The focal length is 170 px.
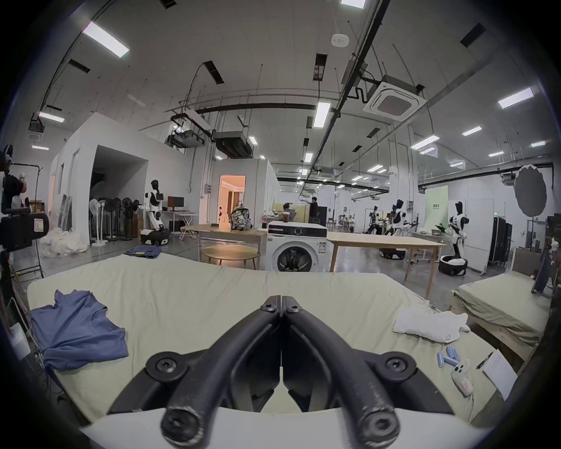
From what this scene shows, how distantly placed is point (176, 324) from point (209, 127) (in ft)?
17.195

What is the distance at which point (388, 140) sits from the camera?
5.589 meters

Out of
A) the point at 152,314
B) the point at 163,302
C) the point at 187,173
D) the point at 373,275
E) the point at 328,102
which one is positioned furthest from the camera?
the point at 187,173

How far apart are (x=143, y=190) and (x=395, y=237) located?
245.95 inches

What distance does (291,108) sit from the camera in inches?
227.15

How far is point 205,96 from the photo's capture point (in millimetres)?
4639

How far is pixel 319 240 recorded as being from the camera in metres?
1.581

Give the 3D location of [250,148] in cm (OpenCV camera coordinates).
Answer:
(-123.0, -310.9, 622.4)

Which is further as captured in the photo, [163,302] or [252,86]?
[252,86]

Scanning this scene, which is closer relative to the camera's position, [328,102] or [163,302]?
[163,302]

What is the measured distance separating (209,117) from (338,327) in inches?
287.40

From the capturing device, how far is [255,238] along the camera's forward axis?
1.697 m

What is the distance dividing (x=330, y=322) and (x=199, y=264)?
36.08 inches

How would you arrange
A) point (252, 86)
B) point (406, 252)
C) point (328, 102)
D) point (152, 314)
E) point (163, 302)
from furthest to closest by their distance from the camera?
point (252, 86) → point (406, 252) → point (328, 102) → point (163, 302) → point (152, 314)

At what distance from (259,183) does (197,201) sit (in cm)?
255.6

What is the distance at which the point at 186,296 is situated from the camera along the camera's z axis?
62.6 cm

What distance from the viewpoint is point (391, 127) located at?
5427 millimetres

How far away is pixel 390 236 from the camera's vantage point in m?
2.042

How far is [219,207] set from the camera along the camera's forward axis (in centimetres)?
674.2

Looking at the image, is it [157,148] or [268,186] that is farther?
[268,186]

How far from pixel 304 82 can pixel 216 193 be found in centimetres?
540.3

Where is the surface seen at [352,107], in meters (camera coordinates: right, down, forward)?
(2.775, -4.528, 5.014)

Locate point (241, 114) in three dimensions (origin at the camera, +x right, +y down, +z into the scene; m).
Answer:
(-1.770, -4.970, 6.287)
